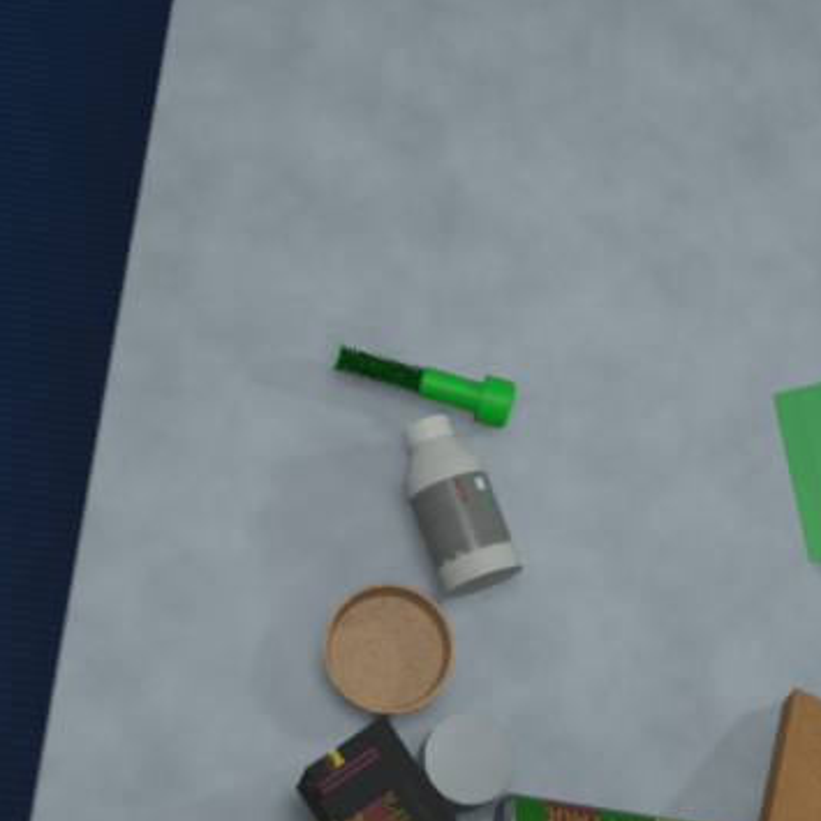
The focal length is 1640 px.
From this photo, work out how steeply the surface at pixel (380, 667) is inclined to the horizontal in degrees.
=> 0
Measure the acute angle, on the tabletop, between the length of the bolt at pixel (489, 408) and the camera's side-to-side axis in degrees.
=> 15
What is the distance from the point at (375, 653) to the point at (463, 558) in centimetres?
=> 8.1
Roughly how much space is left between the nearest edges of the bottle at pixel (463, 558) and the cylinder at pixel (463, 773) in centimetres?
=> 7.2
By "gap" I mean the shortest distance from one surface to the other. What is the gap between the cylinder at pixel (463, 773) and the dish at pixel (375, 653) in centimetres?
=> 1.5
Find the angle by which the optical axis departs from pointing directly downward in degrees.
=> 21
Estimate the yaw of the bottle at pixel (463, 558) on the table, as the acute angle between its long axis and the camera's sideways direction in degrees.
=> 70
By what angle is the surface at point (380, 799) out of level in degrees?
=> 0
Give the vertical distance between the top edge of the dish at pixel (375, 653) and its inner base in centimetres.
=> 1.4
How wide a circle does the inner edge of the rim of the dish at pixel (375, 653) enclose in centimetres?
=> 7.4
